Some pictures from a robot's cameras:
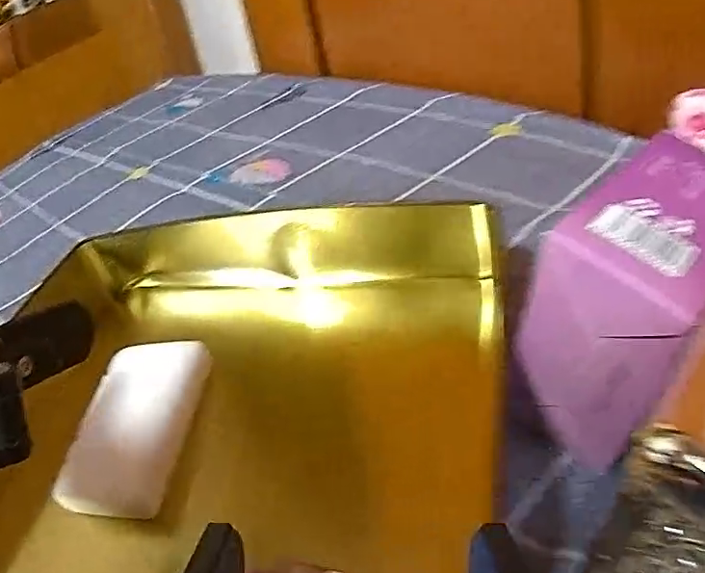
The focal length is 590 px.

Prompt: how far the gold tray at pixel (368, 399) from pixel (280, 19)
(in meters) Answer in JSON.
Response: {"value_m": 0.690}

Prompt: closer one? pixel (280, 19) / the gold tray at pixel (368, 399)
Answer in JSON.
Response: {"value": "gold tray at pixel (368, 399)"}

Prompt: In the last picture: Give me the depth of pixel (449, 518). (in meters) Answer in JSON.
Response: {"value_m": 0.220}

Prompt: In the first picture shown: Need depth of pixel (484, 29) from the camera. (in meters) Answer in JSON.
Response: {"value_m": 0.560}

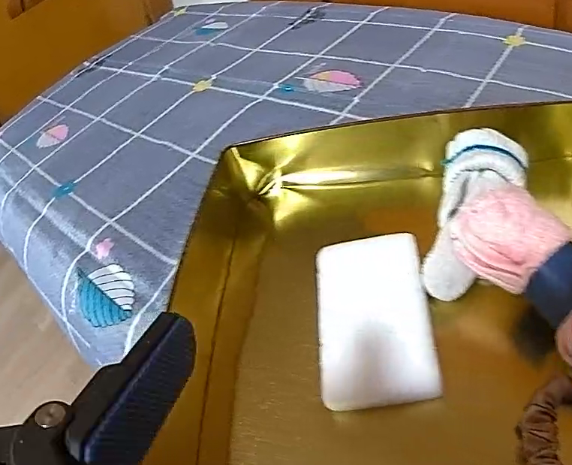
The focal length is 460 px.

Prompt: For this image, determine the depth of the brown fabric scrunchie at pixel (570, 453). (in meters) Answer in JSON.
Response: {"value_m": 0.168}

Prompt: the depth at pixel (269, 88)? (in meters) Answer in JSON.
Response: {"value_m": 0.490}

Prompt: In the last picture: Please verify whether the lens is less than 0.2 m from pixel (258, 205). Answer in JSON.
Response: {"value": false}

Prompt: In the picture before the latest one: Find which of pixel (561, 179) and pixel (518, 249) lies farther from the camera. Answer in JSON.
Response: {"value": "pixel (561, 179)"}

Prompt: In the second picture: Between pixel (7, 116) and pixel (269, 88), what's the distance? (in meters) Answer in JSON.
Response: {"value_m": 1.496}

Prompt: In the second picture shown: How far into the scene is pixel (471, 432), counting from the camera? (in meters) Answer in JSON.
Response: {"value_m": 0.195}

